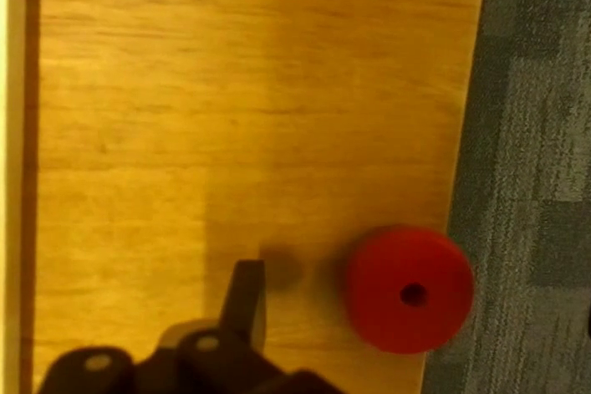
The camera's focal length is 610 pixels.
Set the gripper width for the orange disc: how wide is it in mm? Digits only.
37

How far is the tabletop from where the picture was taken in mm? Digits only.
161

